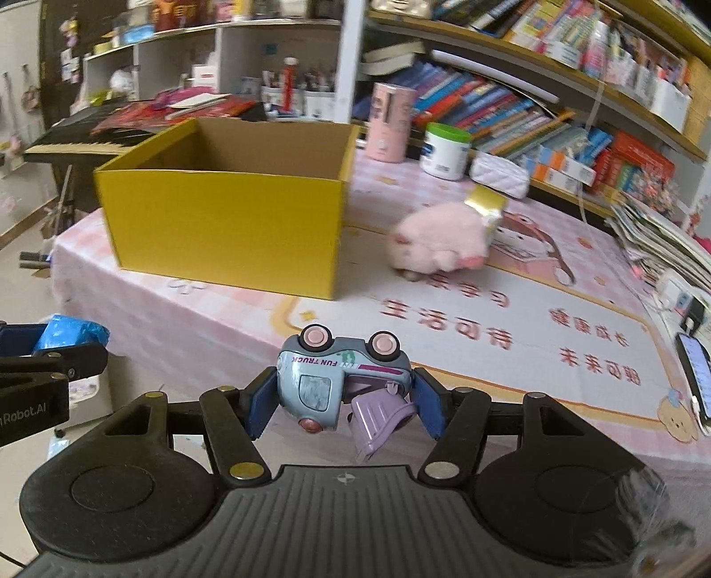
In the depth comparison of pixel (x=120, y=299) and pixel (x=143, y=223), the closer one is pixel (x=143, y=223).
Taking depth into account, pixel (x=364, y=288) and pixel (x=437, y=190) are 33 centimetres apart.
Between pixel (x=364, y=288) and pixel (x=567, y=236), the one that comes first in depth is pixel (x=364, y=288).
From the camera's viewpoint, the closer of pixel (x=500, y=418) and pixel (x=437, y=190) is pixel (x=500, y=418).
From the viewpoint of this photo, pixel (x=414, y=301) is 32 centimetres away.
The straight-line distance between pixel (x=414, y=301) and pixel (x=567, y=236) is 42 centimetres.
